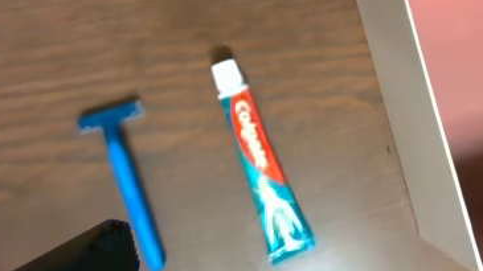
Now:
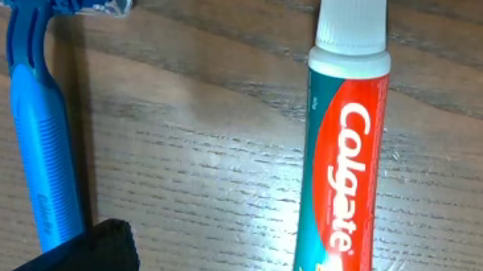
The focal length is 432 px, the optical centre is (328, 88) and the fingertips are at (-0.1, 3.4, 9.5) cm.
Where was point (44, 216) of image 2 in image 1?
[133, 208]
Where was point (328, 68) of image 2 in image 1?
[225, 95]
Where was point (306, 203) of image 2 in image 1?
[240, 152]
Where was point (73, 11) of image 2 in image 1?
[123, 119]
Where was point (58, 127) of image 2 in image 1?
[130, 165]
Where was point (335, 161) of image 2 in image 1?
[242, 127]
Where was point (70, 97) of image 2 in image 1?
[130, 157]
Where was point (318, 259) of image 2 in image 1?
[256, 175]
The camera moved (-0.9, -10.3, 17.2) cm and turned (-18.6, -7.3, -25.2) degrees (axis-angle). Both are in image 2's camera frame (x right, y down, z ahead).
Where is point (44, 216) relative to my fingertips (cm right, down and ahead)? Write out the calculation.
Match in image 1: (133, 208)
Lens distortion: small
With the camera's turn undone = (133, 208) rotated by (18.6, 7.3, 25.2) degrees = (195, -10)
Disparity in y = -10 − 216 = -226 px
Pixels from centre = -10 − 88 = -98 px
Depth = (focal length × move down − pixels from centre × move ahead) / disparity = (432 × (-10.3) − (-98) × 17.2) / (-226) = (-4449.6 − (-1685.6)) / (-226) = -2764 / (-226) = 12.2 cm
Right of the camera ≈ -8.2 cm
Down from the camera ≈ 3.7 cm
From the fingertips = (right, down, depth) − fingertips = (-8.2, 3.7, 12.2) − (-0.1, 3.4, 9.5) = (-8.1, 0.3, 2.7) cm
Between the fingers? no
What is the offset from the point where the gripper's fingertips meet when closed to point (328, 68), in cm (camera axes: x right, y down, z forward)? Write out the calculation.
Match in image 1: (225, 95)
Lens distortion: small
With the camera's turn undone = (225, 95) rotated by (18.6, 7.3, 25.2) degrees = (314, -79)
Disparity in y = -79 − 68 = -147 px
Pixels from centre = -79 − 88 = -167 px
Depth = (focal length × move down − pixels from centre × move ahead) / disparity = (432 × (-10.3) − (-167) × 17.2) / (-147) = (-4449.6 − (-2872.4)) / (-147) = -1577.2 / (-147) = 10.7 cm
Right of the camera = (x − centre x) × depth / focal length = (328 − 328) × 10.7 / 432 = 0.0 cm
Down from the camera = (y − centre y) × depth / focal length = (68 − 88) × 10.7 / 432 = -0.5 cm
From the fingertips = (right, down, depth) − fingertips = (0.0, -0.5, 10.7) − (-0.1, 3.4, 9.5) = (0.1, -3.9, 1.2) cm
Between the fingers? no
